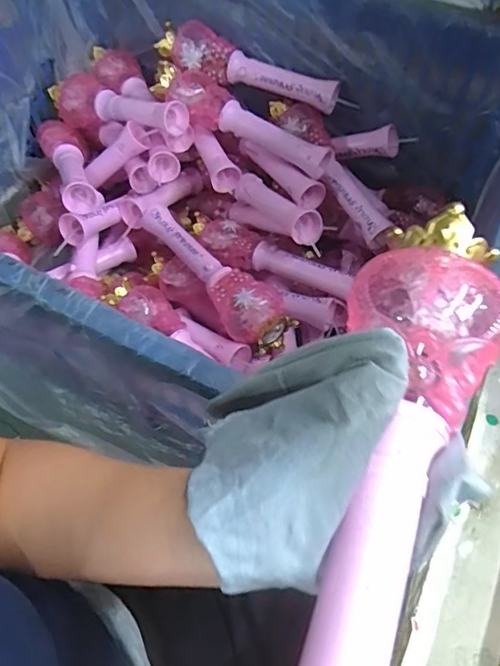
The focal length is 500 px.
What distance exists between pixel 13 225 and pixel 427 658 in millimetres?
898

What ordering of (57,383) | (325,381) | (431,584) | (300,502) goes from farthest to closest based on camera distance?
(57,383)
(431,584)
(325,381)
(300,502)

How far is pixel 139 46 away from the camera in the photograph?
0.950 meters

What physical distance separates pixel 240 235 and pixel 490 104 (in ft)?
1.327

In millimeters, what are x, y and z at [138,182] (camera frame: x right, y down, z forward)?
(-189, -255, 854)

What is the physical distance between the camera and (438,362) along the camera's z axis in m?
0.268

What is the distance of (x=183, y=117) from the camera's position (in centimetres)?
78.8

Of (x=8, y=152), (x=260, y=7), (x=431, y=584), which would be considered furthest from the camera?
(x=8, y=152)

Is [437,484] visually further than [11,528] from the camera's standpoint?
No

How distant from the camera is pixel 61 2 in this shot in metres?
0.870

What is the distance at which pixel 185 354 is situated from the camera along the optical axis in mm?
405

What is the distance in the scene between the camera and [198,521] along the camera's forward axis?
240 mm

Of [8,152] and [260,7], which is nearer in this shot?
[260,7]

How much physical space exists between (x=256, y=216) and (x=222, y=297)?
0.194 m

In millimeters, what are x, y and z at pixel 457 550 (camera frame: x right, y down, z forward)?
(147, 154, 357)

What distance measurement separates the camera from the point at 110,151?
822 mm

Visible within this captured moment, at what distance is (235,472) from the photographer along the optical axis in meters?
0.251

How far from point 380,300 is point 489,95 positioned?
1.899 feet

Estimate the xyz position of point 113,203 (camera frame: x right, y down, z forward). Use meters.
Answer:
(-0.224, -0.213, 0.826)

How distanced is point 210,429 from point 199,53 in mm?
723

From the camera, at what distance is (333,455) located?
23.6cm

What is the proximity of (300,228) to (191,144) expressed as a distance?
0.862ft

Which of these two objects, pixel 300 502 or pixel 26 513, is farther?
pixel 26 513
